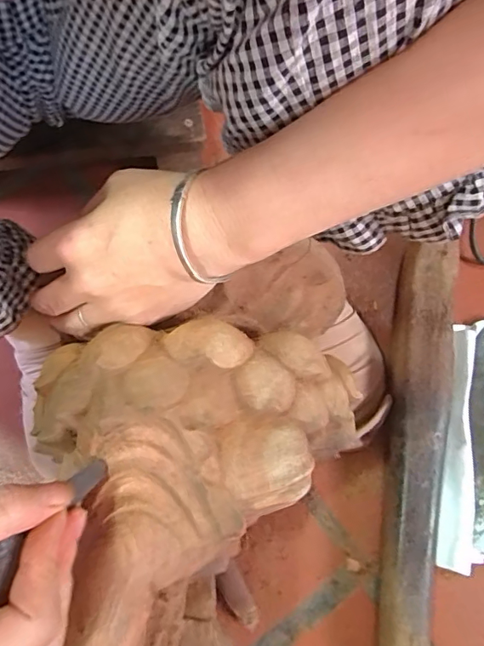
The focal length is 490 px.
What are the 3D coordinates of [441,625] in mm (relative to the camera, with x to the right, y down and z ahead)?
(161, 244, 428)

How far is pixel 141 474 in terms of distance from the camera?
0.810ft

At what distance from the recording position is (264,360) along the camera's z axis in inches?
10.30

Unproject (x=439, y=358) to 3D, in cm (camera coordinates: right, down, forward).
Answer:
(17.2, 3.0, 44.6)

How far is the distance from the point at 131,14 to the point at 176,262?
135 mm

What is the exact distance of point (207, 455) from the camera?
241mm

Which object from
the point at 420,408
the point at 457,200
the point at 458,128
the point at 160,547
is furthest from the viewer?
the point at 420,408

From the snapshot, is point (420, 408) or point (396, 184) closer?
point (396, 184)

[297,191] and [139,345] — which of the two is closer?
[297,191]

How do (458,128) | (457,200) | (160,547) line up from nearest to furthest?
(458,128)
(160,547)
(457,200)

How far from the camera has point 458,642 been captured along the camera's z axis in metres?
0.426

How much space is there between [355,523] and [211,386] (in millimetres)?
266

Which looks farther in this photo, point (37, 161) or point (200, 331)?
point (37, 161)

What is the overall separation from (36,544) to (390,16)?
0.816ft

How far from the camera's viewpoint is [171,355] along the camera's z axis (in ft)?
0.821

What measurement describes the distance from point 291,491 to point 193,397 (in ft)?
0.211

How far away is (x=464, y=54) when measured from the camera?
18.8cm

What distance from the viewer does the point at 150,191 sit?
23.7 cm

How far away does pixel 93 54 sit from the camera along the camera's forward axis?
29.8 centimetres

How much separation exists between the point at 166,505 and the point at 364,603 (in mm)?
271

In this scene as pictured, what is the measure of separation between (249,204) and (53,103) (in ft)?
0.874

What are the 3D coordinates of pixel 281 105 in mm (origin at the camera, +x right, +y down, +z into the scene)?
(18, -99, 217)

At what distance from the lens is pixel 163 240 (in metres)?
0.237
